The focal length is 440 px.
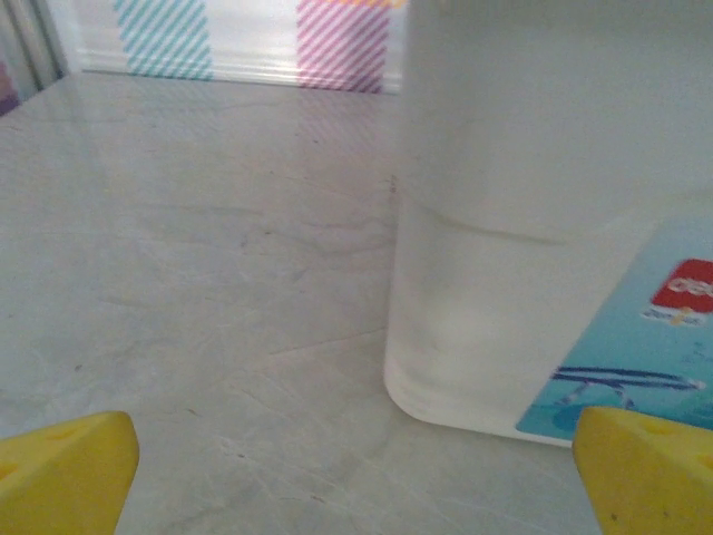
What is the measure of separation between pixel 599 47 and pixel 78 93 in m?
0.460

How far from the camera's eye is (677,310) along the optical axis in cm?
10.5

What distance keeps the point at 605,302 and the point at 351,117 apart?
0.332 meters

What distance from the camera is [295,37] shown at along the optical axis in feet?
1.395

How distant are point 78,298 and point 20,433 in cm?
7.0

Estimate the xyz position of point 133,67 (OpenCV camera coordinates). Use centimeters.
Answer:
(-22.4, -20.8, 44.8)

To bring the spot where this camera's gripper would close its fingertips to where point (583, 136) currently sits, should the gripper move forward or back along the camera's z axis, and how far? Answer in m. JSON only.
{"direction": "back", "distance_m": 0.021}

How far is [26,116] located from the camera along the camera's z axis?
35.5 centimetres

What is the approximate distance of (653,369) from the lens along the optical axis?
0.121 metres

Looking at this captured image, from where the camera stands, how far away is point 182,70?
1.470ft

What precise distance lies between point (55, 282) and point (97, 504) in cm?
17.3

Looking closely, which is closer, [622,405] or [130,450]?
[130,450]

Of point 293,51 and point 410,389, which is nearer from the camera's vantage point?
point 410,389

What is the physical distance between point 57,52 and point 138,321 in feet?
1.270

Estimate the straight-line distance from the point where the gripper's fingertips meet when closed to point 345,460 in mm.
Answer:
75

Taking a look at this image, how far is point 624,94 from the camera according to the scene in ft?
0.216

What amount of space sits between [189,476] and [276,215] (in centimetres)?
16.2

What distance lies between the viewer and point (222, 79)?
1.487 ft

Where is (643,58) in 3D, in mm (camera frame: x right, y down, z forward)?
(42, -30, 63)

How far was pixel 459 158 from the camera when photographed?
0.273 ft

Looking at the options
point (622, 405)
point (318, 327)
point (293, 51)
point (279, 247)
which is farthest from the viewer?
point (293, 51)

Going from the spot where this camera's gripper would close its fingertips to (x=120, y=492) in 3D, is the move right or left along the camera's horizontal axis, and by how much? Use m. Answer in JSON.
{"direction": "left", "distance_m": 0.047}

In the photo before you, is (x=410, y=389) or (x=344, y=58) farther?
(x=344, y=58)

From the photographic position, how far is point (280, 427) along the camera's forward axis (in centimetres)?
16.7

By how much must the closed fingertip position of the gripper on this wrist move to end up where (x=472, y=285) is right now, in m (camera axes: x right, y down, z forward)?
(0.029, -0.031, 0.014)

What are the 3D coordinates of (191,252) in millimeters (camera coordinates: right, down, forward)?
(-88, -9, 241)

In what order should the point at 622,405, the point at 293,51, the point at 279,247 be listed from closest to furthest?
the point at 622,405, the point at 279,247, the point at 293,51
